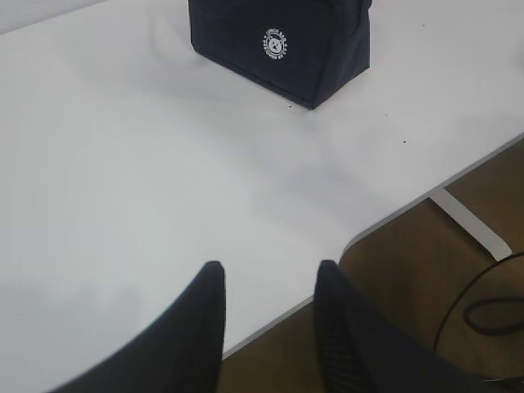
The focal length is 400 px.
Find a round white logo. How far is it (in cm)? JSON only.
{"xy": [275, 41], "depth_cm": 46.2}
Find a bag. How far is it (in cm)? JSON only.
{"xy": [300, 48], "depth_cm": 44.4}
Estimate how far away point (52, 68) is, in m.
0.561
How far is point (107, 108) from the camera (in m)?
0.509
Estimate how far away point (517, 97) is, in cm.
49.8
